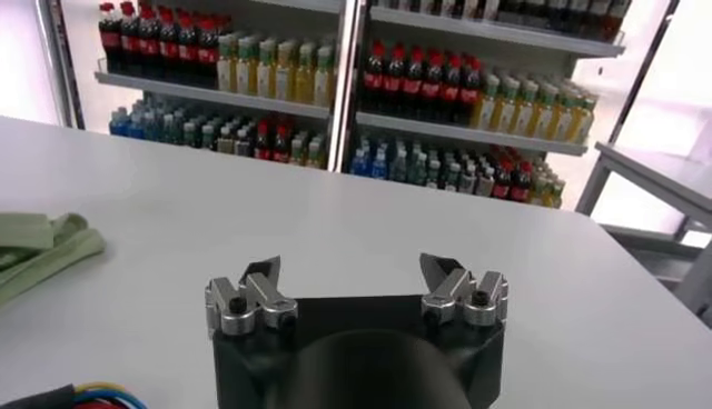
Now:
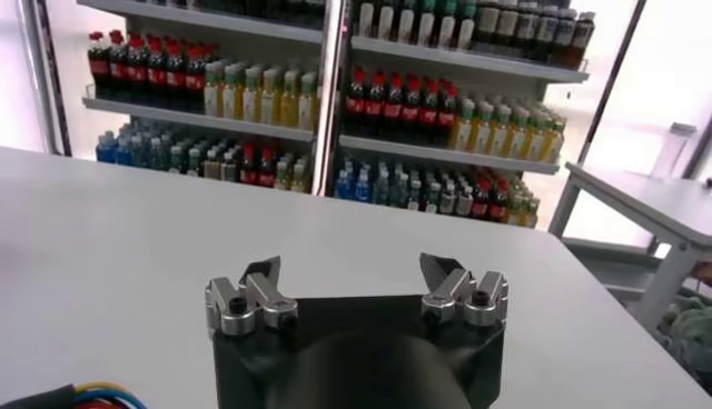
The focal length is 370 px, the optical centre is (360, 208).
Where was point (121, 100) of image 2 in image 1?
[133, 74]
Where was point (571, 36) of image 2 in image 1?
[608, 4]
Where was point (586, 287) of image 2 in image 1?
[631, 275]
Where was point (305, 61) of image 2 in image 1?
[321, 34]
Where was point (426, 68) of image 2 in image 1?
[448, 41]
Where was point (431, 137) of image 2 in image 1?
[451, 115]
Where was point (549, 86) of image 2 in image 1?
[579, 61]
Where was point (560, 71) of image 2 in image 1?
[592, 44]
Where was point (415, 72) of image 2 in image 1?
[436, 46]
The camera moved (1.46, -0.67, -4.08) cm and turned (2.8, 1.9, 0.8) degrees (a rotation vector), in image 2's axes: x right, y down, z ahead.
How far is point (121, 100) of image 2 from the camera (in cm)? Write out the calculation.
Match in image 1: (133, 74)
Lens distortion: small
Corrected for the turn = (133, 74) rotated by (-2.8, -1.9, -0.8) degrees = (118, 95)
Shift in y = 95 - 100 = -5 px, too small to triangulate
Depth by eye ~ 141.3 cm
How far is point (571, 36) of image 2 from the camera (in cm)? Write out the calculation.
Match in image 1: (608, 4)
Lens distortion: small
Corrected for the turn = (608, 4) rotated by (-2.8, -1.9, -0.8) degrees = (582, 28)
Shift in x = 582 - 571 = 11 px
Pixels from centre = 582 - 360 = 222 px
Depth = (focal length * move right - pixels from centre * move ahead) / shift = (370 * 1.46 - 222 * (-4.08)) / 11 = (540.2 - (-905.76)) / 11 = 1445.96 / 11 = 131.5 cm
